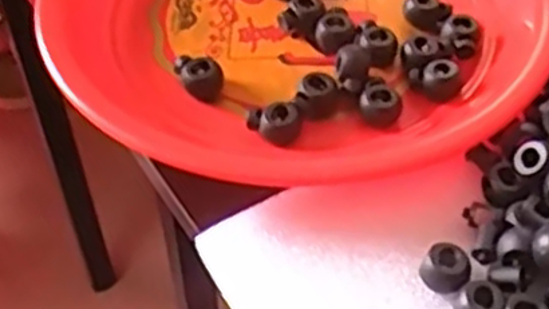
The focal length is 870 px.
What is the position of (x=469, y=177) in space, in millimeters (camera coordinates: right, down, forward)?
(77, 9, 342)

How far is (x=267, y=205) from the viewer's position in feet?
1.092

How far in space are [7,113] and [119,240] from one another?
0.347 metres

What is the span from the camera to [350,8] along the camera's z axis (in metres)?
0.412

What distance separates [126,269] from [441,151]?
0.907 meters

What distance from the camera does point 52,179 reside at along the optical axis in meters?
1.213

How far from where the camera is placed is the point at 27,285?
4.008 ft

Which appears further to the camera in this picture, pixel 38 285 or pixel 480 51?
pixel 38 285

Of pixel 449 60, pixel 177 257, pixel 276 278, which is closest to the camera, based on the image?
pixel 276 278

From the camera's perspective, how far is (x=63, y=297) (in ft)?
3.917

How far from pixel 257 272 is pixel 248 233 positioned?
1.6 centimetres

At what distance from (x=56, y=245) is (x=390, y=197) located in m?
0.961

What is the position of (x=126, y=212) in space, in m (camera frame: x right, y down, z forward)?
(-0.200, 0.077, 1.192)

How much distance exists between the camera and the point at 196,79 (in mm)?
371

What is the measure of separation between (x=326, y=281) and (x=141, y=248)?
2.987 feet

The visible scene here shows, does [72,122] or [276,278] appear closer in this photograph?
[276,278]

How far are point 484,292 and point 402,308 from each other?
0.098ft

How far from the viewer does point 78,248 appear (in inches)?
47.71

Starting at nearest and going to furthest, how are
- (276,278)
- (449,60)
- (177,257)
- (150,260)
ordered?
(276,278), (449,60), (177,257), (150,260)

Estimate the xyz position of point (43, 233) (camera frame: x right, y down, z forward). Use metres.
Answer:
(-0.322, 0.109, 1.237)

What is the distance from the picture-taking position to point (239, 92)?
14.93 inches

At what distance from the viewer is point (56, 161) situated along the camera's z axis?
1.155 meters

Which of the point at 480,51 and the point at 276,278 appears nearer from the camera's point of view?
the point at 276,278
